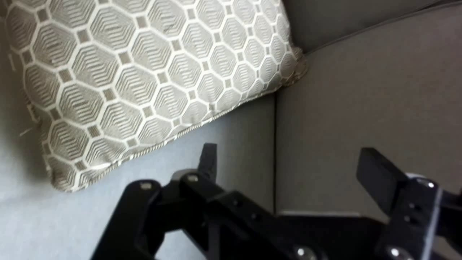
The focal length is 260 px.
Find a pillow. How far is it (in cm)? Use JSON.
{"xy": [138, 68], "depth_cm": 30.5}
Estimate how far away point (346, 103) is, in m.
0.437
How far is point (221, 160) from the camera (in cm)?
48.6
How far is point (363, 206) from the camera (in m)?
0.379
